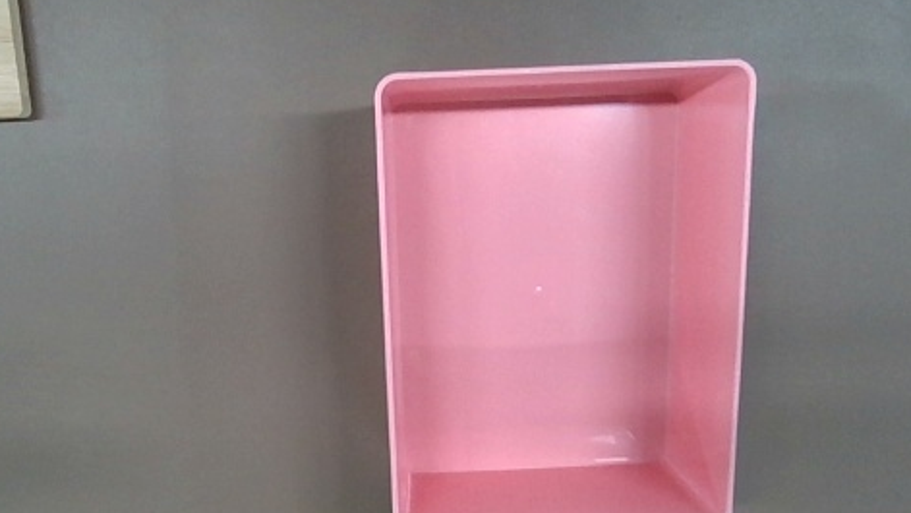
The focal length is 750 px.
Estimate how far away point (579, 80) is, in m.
0.495
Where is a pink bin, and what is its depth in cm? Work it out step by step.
Location: (563, 204)
Opposite edges: (385, 309), (743, 294)
Size in pixels = √((743 − 385)² + (309 − 294)²) = 358 px
Physical size ≈ 25.5 cm
Depth = focal length × physical size ÷ size in pixels = 750 × 25.5 ÷ 358 = 53.4 cm
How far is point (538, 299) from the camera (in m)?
0.596
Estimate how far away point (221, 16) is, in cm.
55.3
